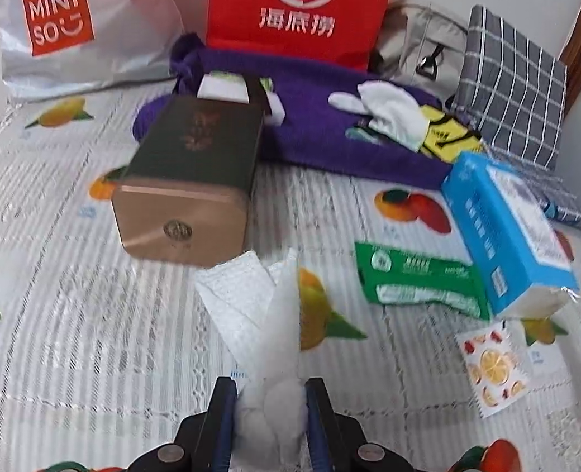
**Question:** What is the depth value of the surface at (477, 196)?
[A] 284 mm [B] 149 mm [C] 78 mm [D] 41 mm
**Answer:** [A] 284 mm

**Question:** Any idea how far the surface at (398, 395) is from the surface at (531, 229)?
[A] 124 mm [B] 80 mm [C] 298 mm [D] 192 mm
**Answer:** [D] 192 mm

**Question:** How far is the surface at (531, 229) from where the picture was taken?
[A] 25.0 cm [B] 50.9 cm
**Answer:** [A] 25.0 cm

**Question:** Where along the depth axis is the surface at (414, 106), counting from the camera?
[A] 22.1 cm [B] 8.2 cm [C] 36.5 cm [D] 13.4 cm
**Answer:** [C] 36.5 cm

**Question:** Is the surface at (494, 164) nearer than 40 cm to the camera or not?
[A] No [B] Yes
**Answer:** [B] Yes

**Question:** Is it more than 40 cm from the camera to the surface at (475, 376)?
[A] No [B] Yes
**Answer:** [A] No

